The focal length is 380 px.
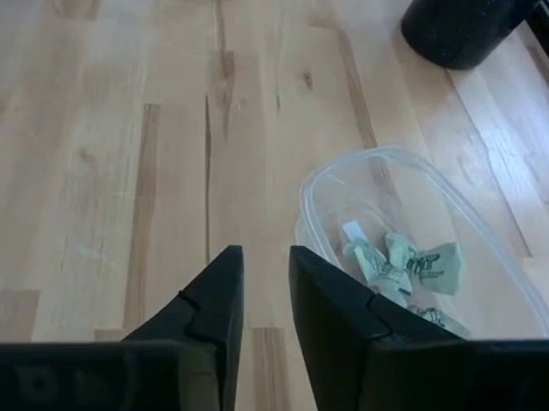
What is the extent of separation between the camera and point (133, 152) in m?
0.243

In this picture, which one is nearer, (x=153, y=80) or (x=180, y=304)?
(x=180, y=304)

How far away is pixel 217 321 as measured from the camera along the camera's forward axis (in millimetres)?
65

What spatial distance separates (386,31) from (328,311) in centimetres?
36.9

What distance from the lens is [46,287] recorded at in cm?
19.2

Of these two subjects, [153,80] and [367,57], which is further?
[367,57]

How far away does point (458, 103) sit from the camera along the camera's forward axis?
35.3cm

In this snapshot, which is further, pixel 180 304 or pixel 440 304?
pixel 440 304

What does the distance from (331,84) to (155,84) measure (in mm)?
143

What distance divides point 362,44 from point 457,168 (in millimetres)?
142

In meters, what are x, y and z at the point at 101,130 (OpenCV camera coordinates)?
(-0.115, -0.050, 0.245)

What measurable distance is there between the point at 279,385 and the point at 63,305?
12.0 cm

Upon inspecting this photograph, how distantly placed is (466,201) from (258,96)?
0.173 meters

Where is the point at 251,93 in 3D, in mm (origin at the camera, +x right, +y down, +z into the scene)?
(-18, -86, 295)

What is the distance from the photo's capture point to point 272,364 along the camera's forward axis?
0.205 metres

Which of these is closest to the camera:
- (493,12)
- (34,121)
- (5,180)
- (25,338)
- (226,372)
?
(226,372)

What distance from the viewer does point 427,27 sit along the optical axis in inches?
14.02

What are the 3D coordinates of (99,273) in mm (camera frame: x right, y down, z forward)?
(-95, 37, 203)

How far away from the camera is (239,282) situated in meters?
0.085

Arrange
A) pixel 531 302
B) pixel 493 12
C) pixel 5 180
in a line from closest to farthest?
1. pixel 5 180
2. pixel 531 302
3. pixel 493 12

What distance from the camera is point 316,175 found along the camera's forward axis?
27.4 cm

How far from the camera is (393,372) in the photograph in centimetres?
5.4

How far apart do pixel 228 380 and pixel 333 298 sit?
0.025 metres
